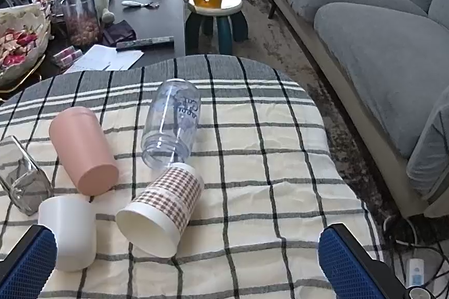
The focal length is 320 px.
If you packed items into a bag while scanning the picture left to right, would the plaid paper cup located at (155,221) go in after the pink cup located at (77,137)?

Yes

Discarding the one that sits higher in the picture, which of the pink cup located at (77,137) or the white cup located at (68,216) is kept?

The white cup

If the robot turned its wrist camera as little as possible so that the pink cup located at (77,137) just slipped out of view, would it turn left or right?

Right

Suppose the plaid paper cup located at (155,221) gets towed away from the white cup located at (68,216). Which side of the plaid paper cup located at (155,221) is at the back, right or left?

Left

